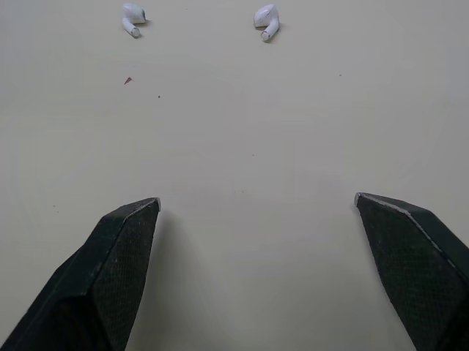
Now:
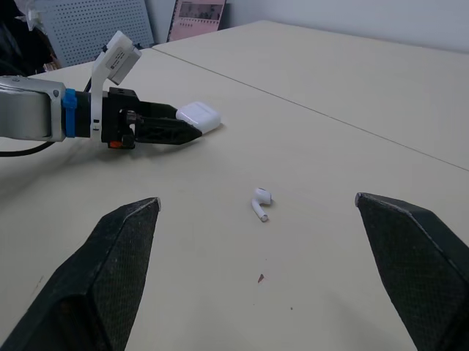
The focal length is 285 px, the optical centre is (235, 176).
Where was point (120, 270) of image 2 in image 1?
on the gripper
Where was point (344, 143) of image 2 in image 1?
out of view
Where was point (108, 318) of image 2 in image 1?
on the gripper
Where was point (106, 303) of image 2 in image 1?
on the gripper
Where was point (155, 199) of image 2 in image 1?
on the gripper
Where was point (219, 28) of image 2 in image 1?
out of view
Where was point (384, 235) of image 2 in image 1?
on the gripper
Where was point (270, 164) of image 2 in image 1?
out of view
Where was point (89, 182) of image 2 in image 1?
out of view
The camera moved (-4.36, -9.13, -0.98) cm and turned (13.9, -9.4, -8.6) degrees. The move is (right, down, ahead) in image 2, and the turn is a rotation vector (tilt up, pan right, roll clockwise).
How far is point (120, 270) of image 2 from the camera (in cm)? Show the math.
Same point in image 1: it moves with the camera, so can't triangulate
Depth by eye ≈ 6.8 cm
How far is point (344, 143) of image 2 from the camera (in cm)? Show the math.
Same point in image 1: out of view, so can't triangulate
Depth by eye ≈ 32.5 cm
